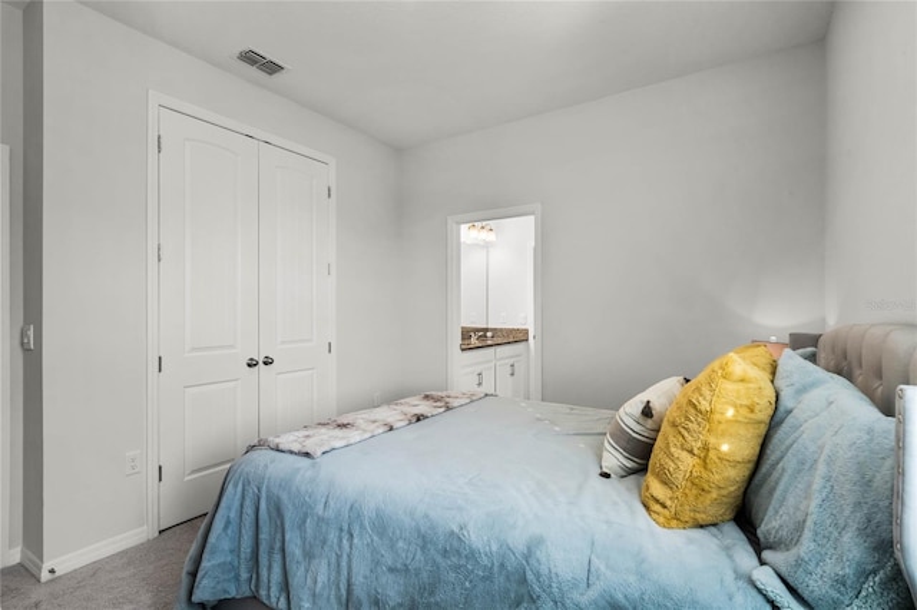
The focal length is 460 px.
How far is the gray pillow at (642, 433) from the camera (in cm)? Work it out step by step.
Endpoints: (664, 379), (616, 477)
Real size ≈ 36.5 cm
Size in the image = √((664 - 616)² + (477 - 379)²) = 109 px
Distance from the camera = focal length × real size / size in the image = 460 × 36.5 / 109 = 154.0 cm
